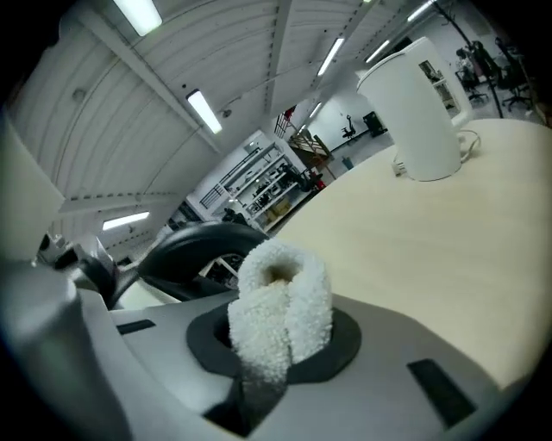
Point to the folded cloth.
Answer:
(280, 306)

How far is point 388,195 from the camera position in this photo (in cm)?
24.6

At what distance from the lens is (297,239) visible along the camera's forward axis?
43.1 cm

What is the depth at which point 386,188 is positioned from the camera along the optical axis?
0.881 feet
